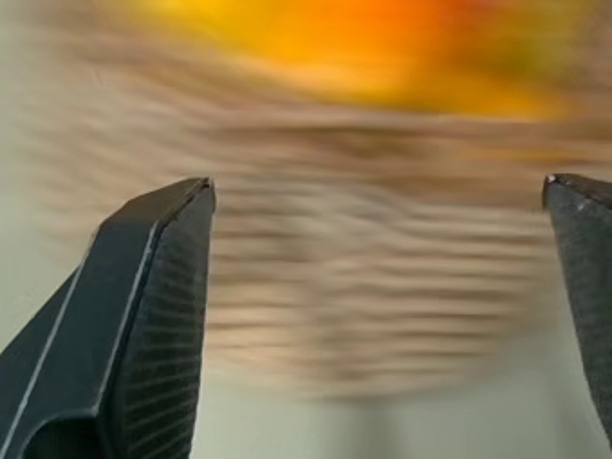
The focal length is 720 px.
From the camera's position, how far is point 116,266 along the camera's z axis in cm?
7.1

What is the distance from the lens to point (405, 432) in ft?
0.643

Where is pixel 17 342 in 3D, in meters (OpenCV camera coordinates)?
(-0.026, 0.010, 0.065)

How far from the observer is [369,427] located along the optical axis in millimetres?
195

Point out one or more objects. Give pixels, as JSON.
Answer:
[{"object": "basket", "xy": [342, 262]}]

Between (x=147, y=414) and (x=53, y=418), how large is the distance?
0.037ft

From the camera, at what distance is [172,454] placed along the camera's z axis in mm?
76

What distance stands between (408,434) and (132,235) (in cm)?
14.0

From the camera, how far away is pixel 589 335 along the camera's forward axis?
3.55 inches

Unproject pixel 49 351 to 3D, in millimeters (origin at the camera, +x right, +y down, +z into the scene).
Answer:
(-23, 11, 64)

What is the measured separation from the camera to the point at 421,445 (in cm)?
19.5

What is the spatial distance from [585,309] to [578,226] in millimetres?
11

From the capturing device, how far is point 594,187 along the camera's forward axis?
0.092 metres

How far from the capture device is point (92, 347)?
64mm
